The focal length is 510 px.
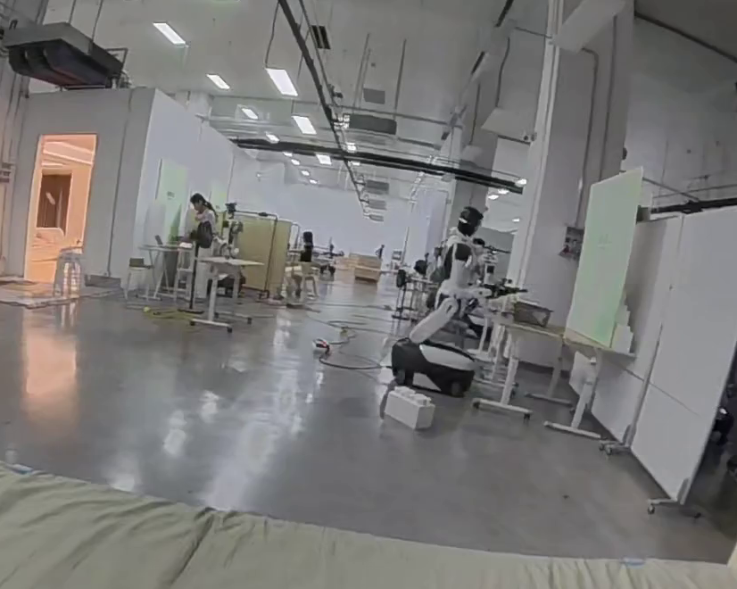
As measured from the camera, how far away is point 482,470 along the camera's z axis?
2628 millimetres

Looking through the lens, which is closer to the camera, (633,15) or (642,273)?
(642,273)

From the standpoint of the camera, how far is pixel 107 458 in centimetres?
194.5

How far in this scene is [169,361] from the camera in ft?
12.040

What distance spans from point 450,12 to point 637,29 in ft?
8.085

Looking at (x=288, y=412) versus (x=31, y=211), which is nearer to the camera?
(x=288, y=412)

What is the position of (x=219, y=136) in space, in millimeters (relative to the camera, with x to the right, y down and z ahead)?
(-2164, -2459, 7324)

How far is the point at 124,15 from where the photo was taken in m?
6.038

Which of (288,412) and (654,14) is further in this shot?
(654,14)

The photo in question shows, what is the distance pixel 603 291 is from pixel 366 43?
5.121 m

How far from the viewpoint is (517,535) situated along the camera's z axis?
1.928 meters

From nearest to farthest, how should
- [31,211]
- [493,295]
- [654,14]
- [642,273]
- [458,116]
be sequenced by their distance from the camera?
[642,273], [493,295], [654,14], [31,211], [458,116]

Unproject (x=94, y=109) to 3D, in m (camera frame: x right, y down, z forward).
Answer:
(-3.657, -2.736, 6.162)

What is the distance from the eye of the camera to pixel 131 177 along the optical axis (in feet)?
20.344

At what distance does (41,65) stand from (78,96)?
0.824 m

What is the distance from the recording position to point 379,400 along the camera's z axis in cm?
365.2

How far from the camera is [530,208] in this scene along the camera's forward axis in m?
5.881

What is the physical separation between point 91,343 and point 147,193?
316.0cm

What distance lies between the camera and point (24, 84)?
597.7cm

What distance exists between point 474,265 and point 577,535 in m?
2.424

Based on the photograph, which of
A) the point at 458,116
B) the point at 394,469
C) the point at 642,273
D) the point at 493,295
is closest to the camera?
the point at 394,469

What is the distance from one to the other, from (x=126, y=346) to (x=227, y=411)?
161.7 centimetres

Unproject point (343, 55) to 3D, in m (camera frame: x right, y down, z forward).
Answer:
(-0.297, -3.605, 7.208)
